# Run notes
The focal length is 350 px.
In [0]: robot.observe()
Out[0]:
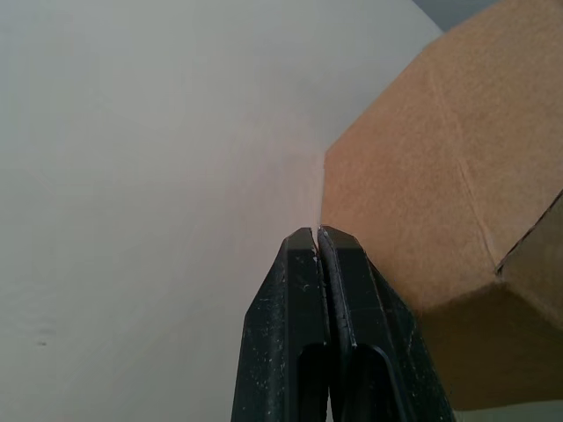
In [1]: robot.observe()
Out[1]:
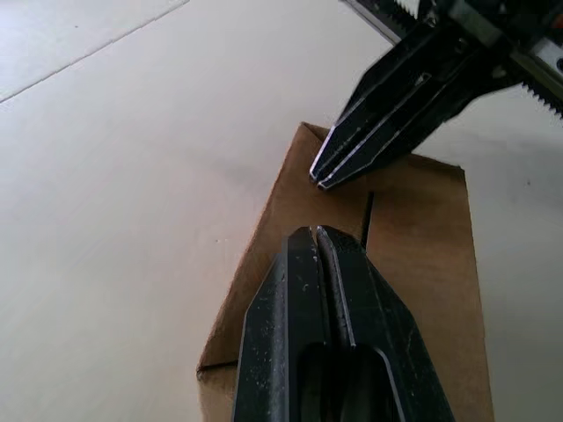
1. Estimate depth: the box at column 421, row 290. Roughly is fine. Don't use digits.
Ten centimetres
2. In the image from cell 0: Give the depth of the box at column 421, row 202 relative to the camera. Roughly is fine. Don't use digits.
Nine centimetres
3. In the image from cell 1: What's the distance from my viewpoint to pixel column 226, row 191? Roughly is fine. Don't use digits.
Eighteen centimetres
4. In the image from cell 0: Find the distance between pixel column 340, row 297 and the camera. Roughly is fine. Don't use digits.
Seven centimetres
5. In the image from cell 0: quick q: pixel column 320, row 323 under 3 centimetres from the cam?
Nope
